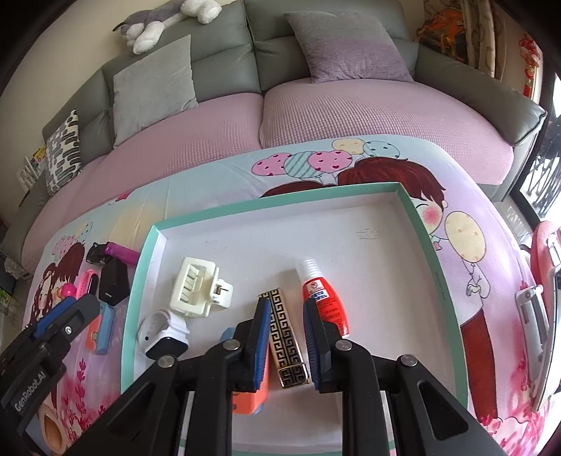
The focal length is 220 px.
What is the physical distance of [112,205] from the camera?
0.347 m

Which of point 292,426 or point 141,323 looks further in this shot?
point 141,323

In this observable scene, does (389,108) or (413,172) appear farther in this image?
(389,108)

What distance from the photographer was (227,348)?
0.077 meters

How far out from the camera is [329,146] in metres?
0.308

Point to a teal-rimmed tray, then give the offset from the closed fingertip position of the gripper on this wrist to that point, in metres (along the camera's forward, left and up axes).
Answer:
(410,208), offset (0.056, -0.124, 0.075)

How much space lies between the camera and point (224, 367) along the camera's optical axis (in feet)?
0.218

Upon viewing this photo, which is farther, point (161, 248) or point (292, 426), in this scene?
point (161, 248)

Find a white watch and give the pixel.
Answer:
(161,333)

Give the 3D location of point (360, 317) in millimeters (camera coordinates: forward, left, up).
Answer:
(163, -63, -57)

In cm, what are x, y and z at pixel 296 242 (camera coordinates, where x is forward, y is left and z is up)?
(21.4, -1.2, 0.5)

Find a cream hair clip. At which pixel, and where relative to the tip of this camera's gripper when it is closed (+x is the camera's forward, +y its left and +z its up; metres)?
[196, 291], offset (0.048, 0.078, -0.002)

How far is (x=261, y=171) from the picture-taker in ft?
0.967

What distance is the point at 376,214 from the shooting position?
0.214 metres

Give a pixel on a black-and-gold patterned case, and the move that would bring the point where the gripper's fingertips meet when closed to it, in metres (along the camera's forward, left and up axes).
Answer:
[286,340], offset (0.022, 0.000, -0.033)

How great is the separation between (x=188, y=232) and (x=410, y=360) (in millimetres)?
248

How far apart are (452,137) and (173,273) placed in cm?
61.3

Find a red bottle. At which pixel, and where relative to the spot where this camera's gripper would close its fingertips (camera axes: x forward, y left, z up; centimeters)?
(324,302), offset (2.8, -2.9, -0.5)

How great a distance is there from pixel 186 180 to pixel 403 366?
1.218 ft

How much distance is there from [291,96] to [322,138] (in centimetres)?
25.5

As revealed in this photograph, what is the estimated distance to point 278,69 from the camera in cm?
62.8

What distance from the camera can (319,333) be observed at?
0.089 meters
